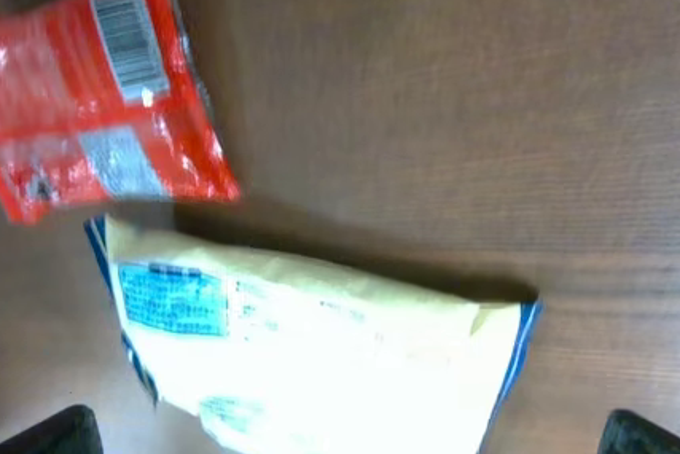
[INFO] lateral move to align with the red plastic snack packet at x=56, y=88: 13.0cm to the left
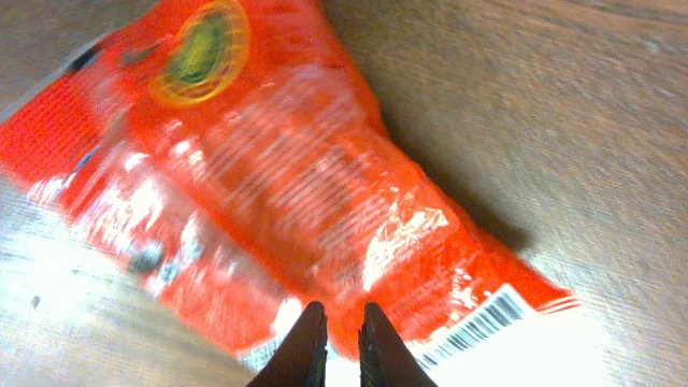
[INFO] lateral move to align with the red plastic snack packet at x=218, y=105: 3.5cm to the left
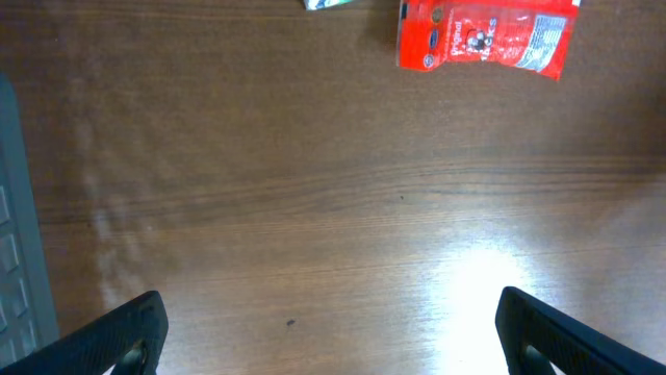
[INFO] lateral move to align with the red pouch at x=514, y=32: 14.3cm to the right
